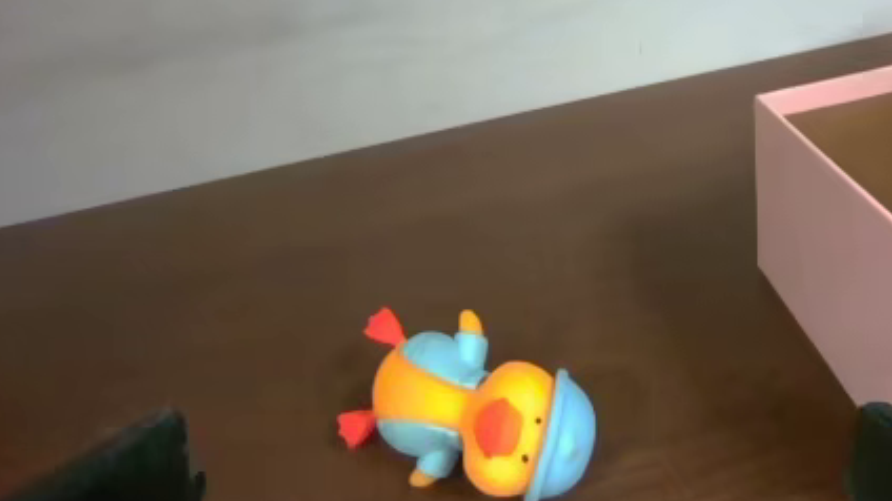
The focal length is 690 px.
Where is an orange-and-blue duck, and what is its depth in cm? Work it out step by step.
Position in the image: (505, 419)
Endpoints: (375, 378), (594, 444)
Size in the image = sqrt((594 - 375)**2 + (444 - 378)**2) = 229 px
True size ~ 9.8 cm
Depth = focal length * true size / size in the image = 690 * 9.8 / 229 = 29.5 cm
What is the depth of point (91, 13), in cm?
55.1
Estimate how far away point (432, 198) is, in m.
0.52
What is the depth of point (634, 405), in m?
0.31
